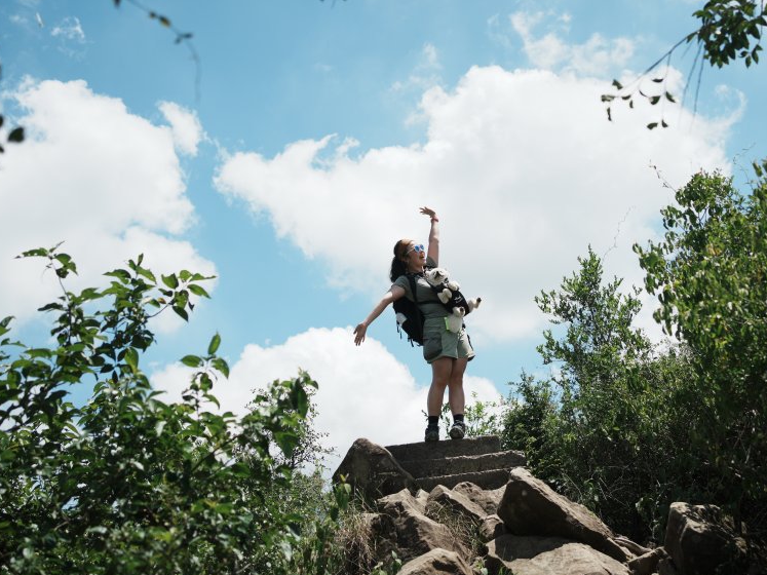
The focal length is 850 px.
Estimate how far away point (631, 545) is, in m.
8.055
